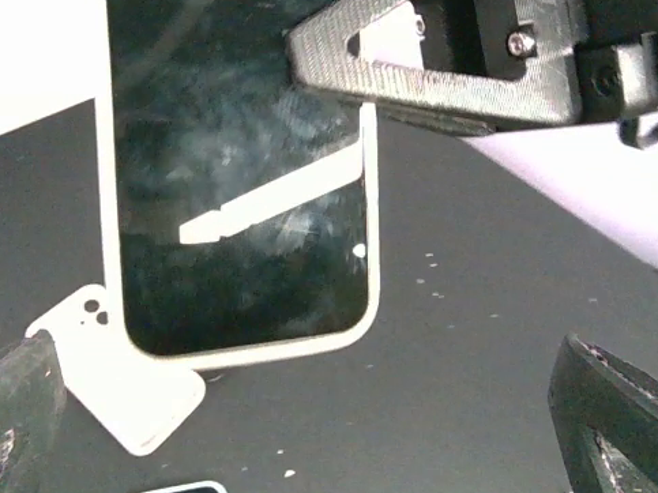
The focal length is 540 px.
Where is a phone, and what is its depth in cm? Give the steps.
Pixel: (243, 245)
Edges: (114, 112), (373, 108)
Span in the image = √((373 - 114)² + (112 - 108)²) = 259 px
True span ≈ 7.0 cm
Distance from the camera = focal length · true span / span in the image = 540 · 7.0 / 259 = 14.6 cm
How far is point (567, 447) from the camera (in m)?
0.089
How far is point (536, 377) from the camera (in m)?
0.533
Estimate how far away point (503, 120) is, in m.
0.149
